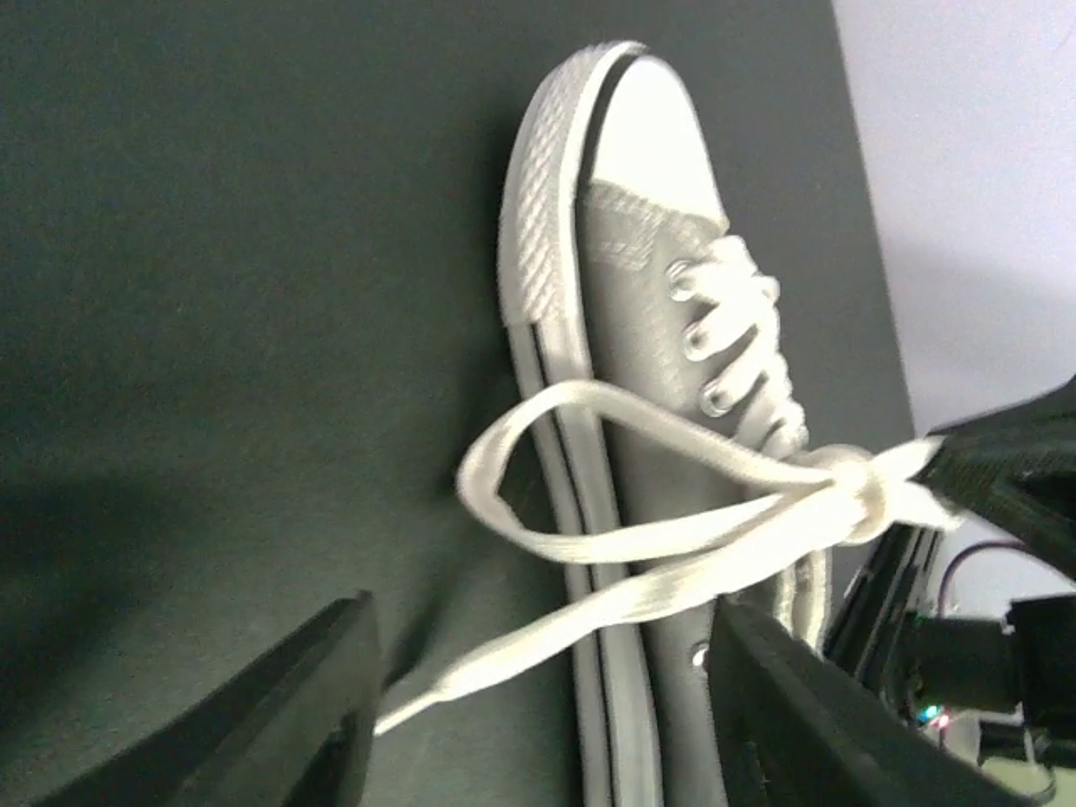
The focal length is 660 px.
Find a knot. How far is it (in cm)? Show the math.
Location: (858, 478)
Edge pixels: (837, 445), (878, 535)
Apparent size = √((878 - 837)² + (535 - 445)²) = 99 px
Physical size ≈ 2.3 cm
Distance = focal length × physical size / apparent size = 660 × 2.3 / 99 = 15.3 cm
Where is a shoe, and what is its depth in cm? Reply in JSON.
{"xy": [690, 495], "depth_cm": 16.6}
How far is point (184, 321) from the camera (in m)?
0.12
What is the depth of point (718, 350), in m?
0.17
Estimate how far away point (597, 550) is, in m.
0.14
